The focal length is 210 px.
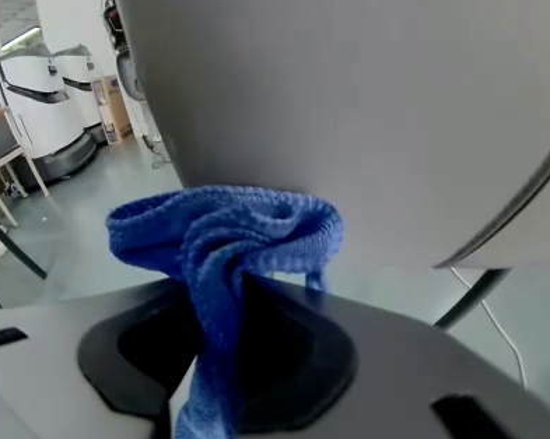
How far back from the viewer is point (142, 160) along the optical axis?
4.164 ft

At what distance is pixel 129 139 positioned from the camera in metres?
1.583

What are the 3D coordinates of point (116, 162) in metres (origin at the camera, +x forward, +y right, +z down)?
(1.250, -1.169, -0.385)

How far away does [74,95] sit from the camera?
42.91 inches

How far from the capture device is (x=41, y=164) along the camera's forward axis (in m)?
0.883

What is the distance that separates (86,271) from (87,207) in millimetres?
497

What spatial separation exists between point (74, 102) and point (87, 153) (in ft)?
1.681

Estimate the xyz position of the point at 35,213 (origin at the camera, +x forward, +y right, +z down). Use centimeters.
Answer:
(81.3, -145.6, 5.3)

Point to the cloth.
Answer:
(228, 236)

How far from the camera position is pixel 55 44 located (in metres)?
0.966

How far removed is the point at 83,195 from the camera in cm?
96.9

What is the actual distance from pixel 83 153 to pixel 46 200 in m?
0.488

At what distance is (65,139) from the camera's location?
3.209ft

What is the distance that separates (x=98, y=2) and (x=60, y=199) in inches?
79.52

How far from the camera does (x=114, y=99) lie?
1.299 m
